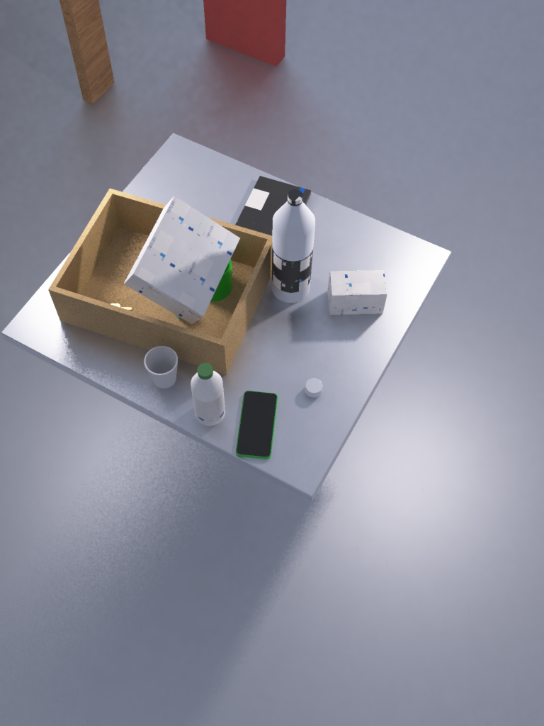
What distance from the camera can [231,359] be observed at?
5.903 feet

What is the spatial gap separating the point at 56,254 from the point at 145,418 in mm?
725

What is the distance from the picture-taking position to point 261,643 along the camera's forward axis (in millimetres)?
2241

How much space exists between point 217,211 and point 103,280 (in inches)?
12.92

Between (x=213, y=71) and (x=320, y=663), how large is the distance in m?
2.310

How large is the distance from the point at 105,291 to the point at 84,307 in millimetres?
141

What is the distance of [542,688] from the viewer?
2.190 metres

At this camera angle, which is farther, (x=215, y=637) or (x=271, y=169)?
(x=271, y=169)

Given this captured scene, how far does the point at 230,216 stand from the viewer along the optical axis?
6.615 feet

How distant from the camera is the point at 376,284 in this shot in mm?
1825

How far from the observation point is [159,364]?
70.09 inches

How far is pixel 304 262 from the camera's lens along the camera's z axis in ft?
5.817

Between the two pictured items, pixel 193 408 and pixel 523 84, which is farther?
pixel 523 84

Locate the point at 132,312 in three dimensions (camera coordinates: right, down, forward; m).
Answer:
(-0.289, -0.105, 1.730)

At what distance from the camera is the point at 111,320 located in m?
1.773

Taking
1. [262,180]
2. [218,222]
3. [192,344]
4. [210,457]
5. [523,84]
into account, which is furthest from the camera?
[523,84]

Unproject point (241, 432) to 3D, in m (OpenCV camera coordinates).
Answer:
(-0.063, 0.142, 1.717)
